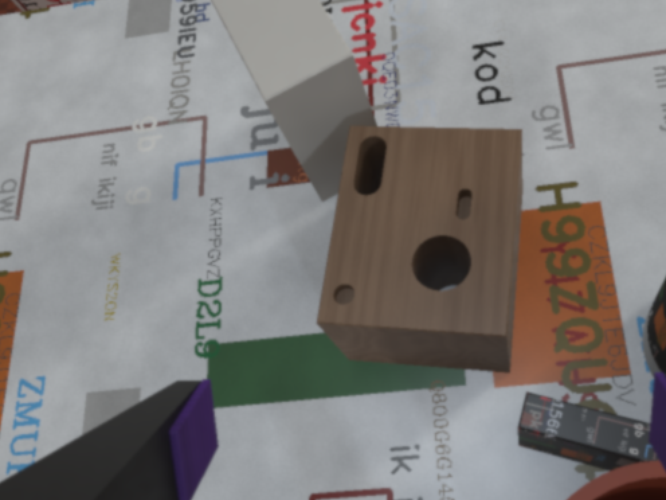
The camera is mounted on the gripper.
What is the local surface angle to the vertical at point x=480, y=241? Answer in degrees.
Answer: 90°.
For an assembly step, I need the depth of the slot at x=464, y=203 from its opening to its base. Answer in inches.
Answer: 0.3 in.
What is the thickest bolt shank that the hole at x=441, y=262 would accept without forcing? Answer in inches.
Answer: 0.9 in.
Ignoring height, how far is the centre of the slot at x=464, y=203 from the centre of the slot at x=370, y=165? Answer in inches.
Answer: 1.7 in.
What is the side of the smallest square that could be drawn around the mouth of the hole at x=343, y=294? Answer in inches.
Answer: 0.3 in.
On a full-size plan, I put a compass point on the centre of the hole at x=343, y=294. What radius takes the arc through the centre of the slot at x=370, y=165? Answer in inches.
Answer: 2.3 in.
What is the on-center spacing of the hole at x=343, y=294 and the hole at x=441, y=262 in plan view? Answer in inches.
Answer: 1.6 in.
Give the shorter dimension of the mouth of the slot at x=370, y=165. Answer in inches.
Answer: 0.5 in.
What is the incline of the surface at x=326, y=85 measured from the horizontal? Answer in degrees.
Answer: 90°.
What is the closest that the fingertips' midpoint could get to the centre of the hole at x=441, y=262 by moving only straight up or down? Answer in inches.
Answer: 3.1 in.
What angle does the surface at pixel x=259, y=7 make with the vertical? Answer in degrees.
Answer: 90°.
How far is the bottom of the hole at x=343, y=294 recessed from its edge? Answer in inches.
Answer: 0.2 in.
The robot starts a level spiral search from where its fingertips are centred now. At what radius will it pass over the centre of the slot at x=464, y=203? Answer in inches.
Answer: 4.1 in.
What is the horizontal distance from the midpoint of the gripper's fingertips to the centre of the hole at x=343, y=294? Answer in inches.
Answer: 3.2 in.
